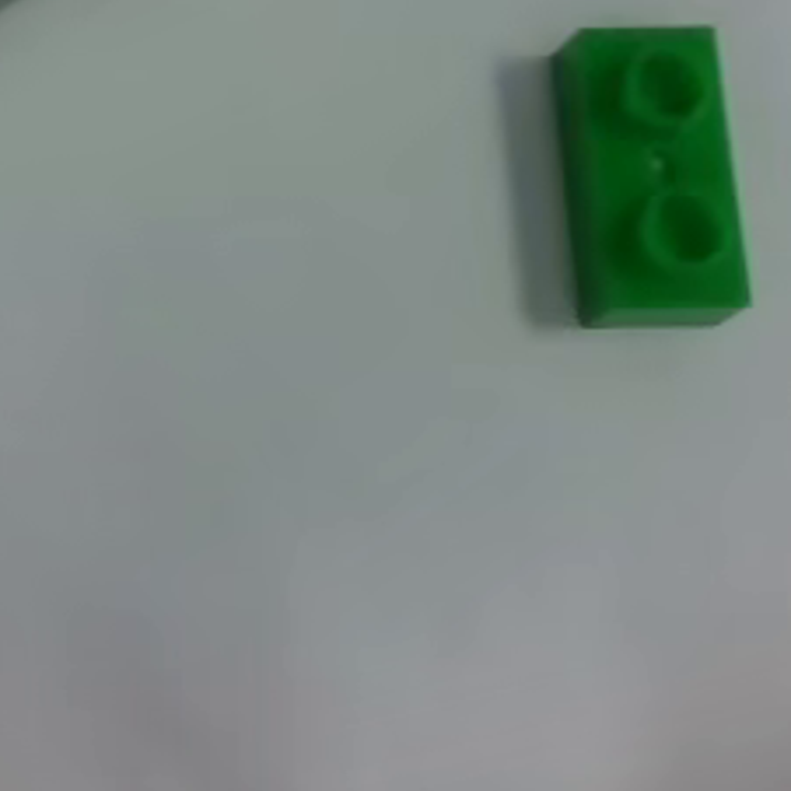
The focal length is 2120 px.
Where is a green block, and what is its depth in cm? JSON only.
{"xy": [642, 173], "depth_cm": 23.3}
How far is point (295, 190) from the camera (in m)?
0.239
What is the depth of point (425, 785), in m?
0.223
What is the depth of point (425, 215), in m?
0.240
